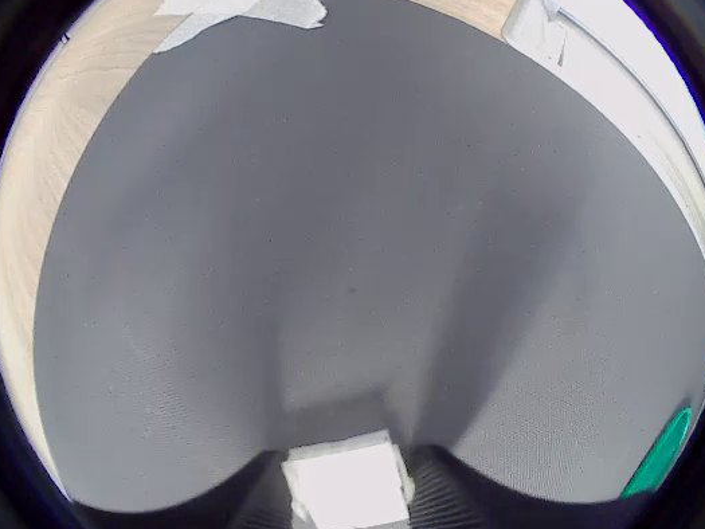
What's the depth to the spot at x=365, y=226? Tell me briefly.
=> Roughly 85 mm from the viewpoint.
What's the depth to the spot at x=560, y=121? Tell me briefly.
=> Roughly 87 mm from the viewpoint.
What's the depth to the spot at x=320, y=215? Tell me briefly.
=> Roughly 86 mm from the viewpoint.
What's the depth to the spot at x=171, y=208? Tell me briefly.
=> Roughly 87 mm from the viewpoint.
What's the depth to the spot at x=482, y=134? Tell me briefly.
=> Roughly 87 mm from the viewpoint.
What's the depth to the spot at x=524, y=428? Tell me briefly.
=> Roughly 78 mm from the viewpoint.
